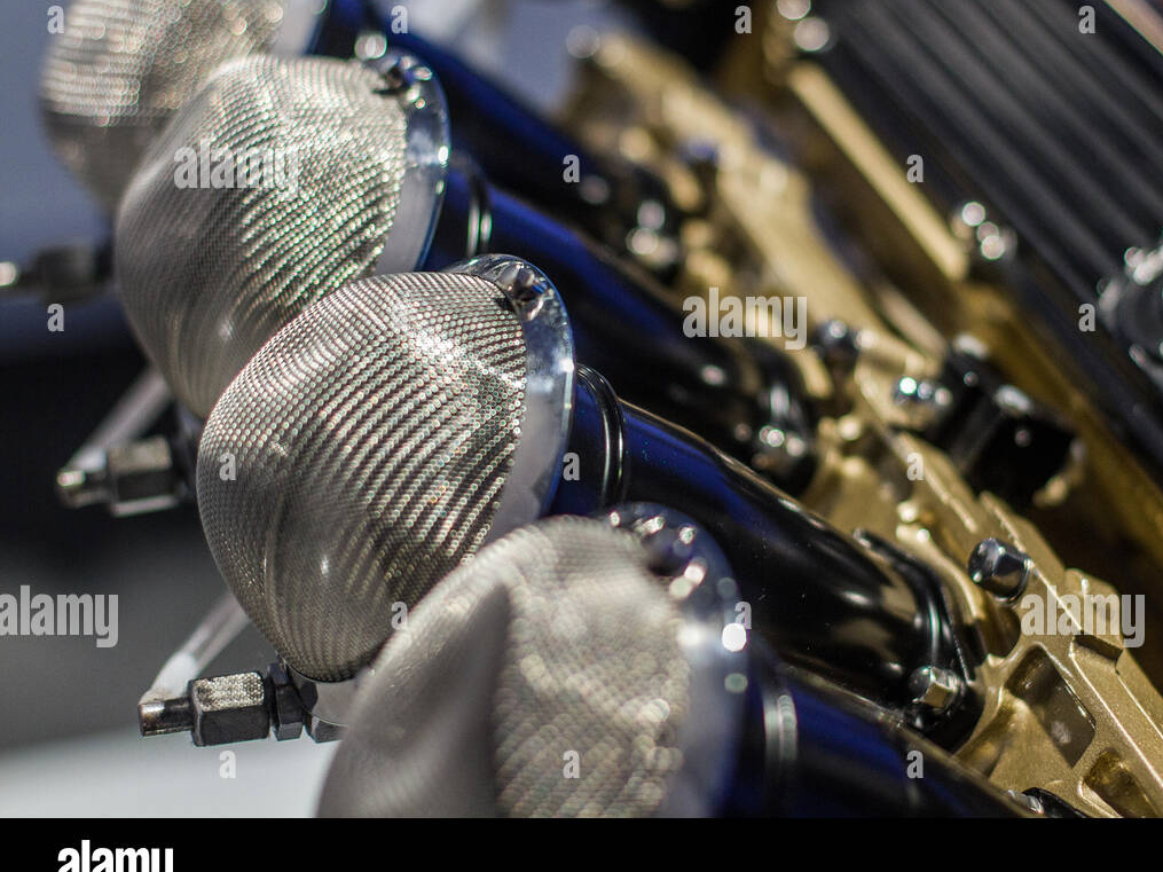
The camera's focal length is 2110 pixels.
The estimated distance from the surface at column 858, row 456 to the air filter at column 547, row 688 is 22.2 centimetres.
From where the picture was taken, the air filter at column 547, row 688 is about 41.2 centimetres away.
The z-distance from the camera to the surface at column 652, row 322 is 59.6 centimetres.
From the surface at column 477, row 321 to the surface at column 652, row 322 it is 10.7 centimetres.
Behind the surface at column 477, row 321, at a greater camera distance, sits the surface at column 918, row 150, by 22.2 centimetres.
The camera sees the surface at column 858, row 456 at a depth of 62.0 centimetres.
